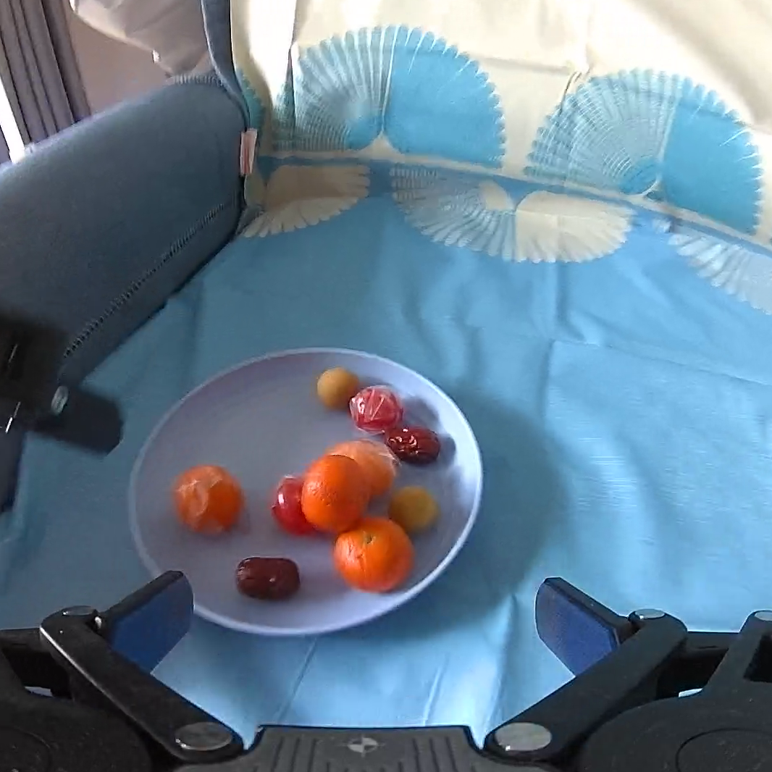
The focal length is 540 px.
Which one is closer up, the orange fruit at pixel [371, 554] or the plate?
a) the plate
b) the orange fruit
b
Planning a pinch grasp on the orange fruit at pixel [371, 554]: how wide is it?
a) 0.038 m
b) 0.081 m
a
